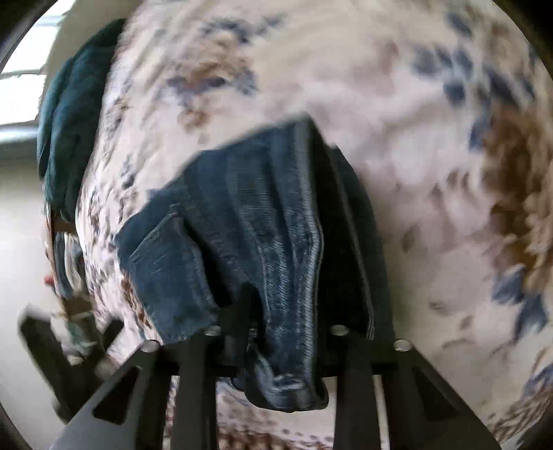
Along the viewing axis, the surface at (x=154, y=103) lies beyond the floral bedspread at pixel (x=432, y=173) by 0.157 meters.
Along the viewing axis, the surface at (x=261, y=92) lies beyond the surface at (x=384, y=186) by 0.042 meters.
Along the viewing axis, the surface at (x=129, y=206) lies beyond the surface at (x=285, y=113) by 0.143 meters.
The picture puts the surface at (x=350, y=124) at a depth of 0.153 meters.
The floral bedspread at pixel (x=432, y=173) lies at a distance from the surface at (x=285, y=113) of about 0.141 meters.
The camera sees the surface at (x=383, y=213) at a depth of 0.150 meters.
The distance separating the surface at (x=129, y=206) and the surface at (x=261, y=92) is roughly 0.304 meters.
